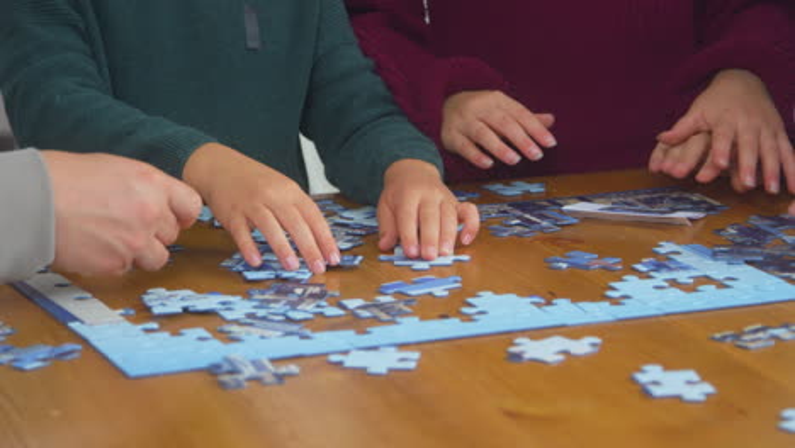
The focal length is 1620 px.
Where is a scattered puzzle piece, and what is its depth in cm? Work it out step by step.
Pixel: (377, 360)
Edges: (328, 360), (418, 360)
Size in pixels = 418 - 328 = 90 px
True size ≈ 4.1 cm
Depth = focal length * true size / size in pixels = 1620 * 4.1 / 90 = 73.8 cm
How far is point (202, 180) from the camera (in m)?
0.934
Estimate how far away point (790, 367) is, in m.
0.735
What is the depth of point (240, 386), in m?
0.716
